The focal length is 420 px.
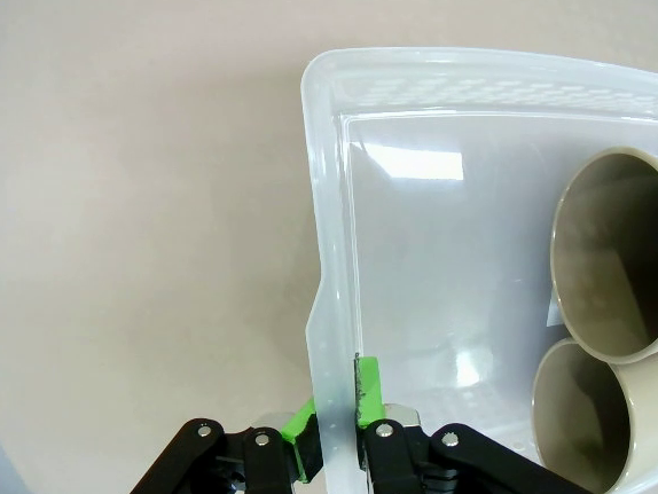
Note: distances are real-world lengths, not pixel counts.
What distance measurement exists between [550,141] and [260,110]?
144 millimetres

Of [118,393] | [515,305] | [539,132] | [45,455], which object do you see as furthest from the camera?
[45,455]

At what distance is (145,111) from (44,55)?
84mm

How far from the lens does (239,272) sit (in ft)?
0.72

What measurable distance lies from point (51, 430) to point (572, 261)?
1.332 feet

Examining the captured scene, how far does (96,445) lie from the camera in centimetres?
27.7

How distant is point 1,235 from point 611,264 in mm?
375

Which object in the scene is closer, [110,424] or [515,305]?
[515,305]

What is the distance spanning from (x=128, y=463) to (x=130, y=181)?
230mm

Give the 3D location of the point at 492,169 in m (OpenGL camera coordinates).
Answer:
(0.078, 0.038, -0.186)

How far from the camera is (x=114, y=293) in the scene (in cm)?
23.1

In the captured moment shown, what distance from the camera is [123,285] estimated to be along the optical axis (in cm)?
22.8

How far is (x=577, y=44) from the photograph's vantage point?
0.17 meters

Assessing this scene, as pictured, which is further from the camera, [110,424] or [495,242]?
[110,424]

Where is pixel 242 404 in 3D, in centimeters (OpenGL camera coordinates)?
(-5.6, -10.0, -24.9)

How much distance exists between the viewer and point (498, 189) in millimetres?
189

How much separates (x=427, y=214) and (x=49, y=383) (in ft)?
0.98

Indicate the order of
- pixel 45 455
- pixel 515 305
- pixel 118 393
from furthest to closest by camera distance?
pixel 45 455
pixel 118 393
pixel 515 305

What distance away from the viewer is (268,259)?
21.7cm

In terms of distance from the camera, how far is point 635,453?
0.392 ft

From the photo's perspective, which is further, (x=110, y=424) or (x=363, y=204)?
(x=110, y=424)

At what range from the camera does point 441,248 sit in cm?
19.9

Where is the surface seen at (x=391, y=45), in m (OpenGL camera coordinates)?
(0.029, 0.095, -0.178)
